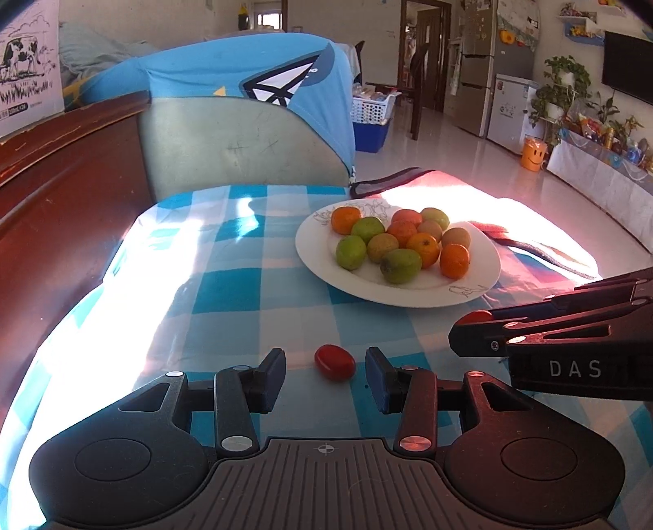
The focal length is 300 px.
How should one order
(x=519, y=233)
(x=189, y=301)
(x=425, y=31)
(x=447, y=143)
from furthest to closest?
(x=425, y=31)
(x=447, y=143)
(x=519, y=233)
(x=189, y=301)

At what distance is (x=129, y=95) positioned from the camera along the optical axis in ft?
0.865

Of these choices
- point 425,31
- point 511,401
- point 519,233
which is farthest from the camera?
point 425,31

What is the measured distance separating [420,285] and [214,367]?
0.574ft

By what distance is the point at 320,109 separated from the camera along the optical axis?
37.5 cm

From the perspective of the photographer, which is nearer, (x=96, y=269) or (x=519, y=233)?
(x=96, y=269)

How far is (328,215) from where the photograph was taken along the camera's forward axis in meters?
0.340

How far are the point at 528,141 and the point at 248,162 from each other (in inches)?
93.99

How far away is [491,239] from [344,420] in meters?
0.291

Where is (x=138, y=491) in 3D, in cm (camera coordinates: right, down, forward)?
(-3.6, 4.0, 3.9)

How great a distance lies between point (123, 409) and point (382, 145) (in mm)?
2108

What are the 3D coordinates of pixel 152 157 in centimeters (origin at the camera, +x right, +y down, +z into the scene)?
(-26.6, -18.9, 38.0)

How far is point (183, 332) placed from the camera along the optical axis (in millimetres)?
212

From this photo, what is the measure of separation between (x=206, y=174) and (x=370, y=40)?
4686mm

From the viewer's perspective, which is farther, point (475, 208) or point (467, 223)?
point (475, 208)

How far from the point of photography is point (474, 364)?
19.2cm

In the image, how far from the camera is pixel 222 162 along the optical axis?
40.7 cm

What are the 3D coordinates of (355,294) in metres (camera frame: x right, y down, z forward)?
(0.020, 0.010, 0.225)

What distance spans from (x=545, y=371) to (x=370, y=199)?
1.062ft

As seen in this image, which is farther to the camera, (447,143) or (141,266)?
(447,143)

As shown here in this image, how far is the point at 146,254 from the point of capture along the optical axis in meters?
0.306

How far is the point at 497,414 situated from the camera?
6.5 centimetres

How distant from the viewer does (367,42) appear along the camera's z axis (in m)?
3.500
